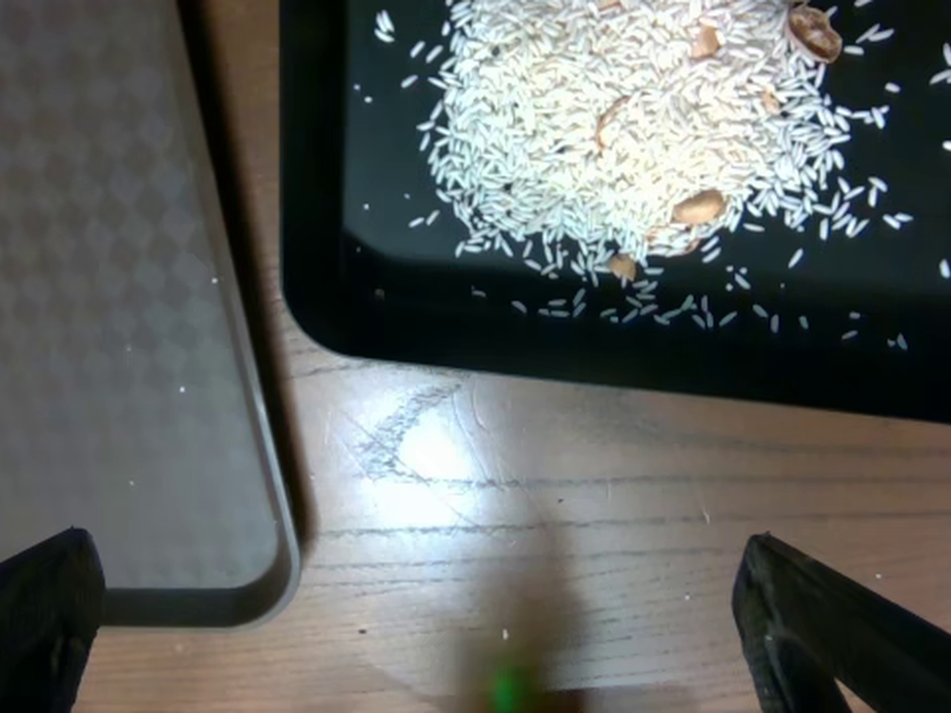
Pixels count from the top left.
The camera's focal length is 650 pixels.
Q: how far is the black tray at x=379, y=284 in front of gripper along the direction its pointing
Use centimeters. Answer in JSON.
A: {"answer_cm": 16.4}
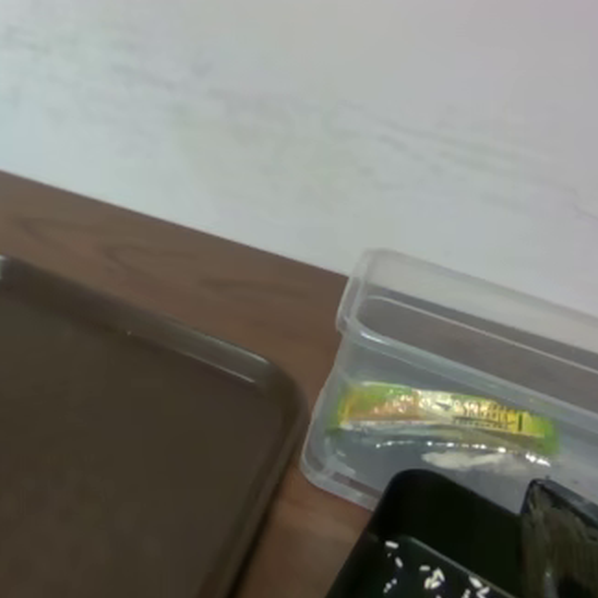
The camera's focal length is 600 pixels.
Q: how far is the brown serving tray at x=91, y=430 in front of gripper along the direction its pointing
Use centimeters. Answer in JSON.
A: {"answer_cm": 21.7}
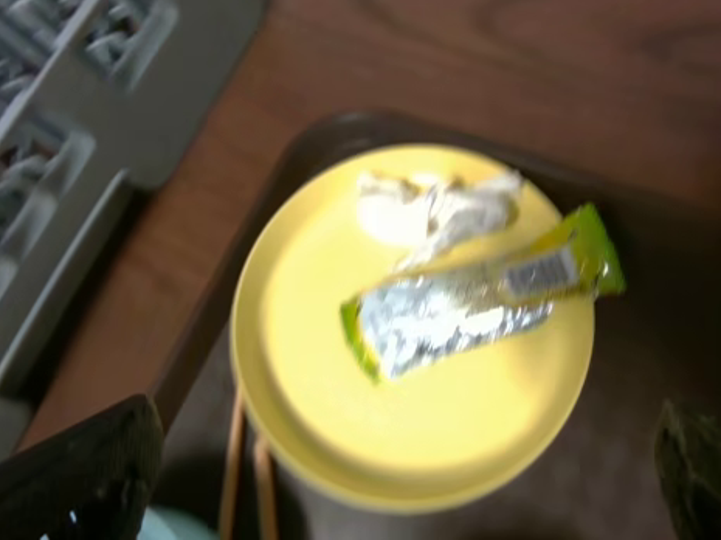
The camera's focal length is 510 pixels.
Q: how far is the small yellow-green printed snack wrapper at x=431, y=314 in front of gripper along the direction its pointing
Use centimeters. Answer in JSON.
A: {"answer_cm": 14.1}
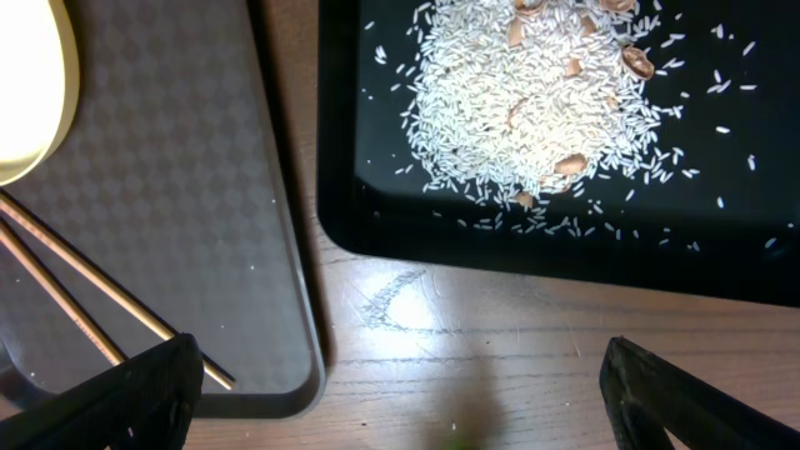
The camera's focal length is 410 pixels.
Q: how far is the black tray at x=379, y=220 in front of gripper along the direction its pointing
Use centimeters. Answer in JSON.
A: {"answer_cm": 16.1}
